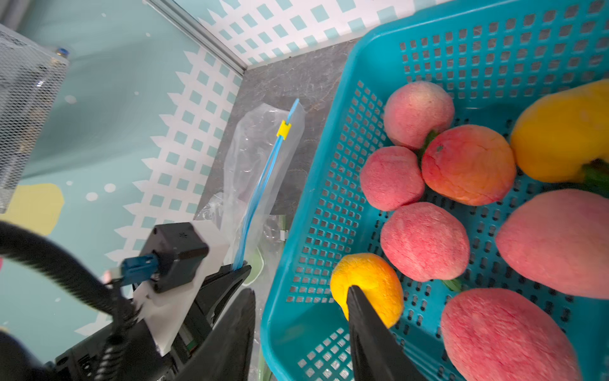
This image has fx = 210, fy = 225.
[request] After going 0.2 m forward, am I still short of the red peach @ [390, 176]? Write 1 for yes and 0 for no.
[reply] 0
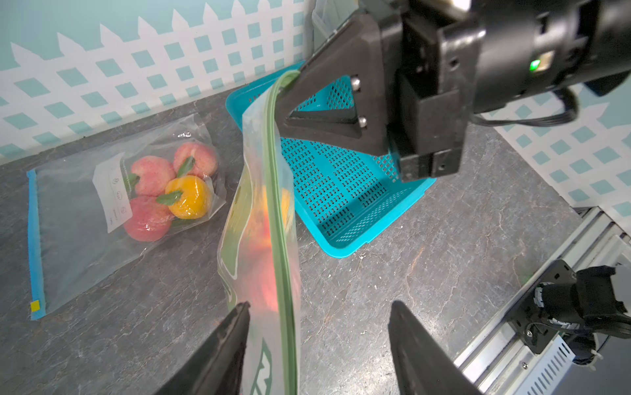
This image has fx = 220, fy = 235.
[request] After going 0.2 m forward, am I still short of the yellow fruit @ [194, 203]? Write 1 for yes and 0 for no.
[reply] 1
